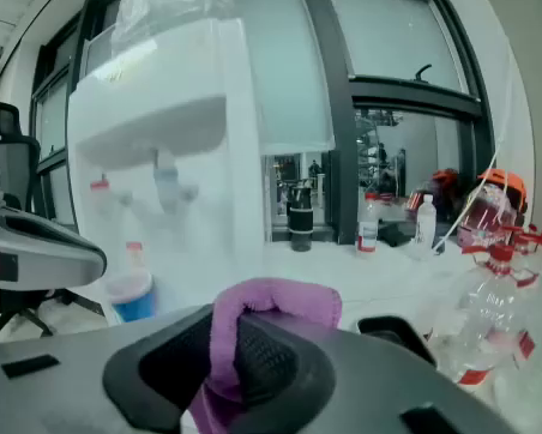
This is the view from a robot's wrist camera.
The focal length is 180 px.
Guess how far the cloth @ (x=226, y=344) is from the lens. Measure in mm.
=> The cloth @ (x=226, y=344) sits 84 millimetres from the camera.
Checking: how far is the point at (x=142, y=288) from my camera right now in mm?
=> The point at (x=142, y=288) sits 184 millimetres from the camera.
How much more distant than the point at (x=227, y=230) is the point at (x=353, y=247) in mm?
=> The depth gap between the point at (x=227, y=230) and the farther point at (x=353, y=247) is 526 millimetres.
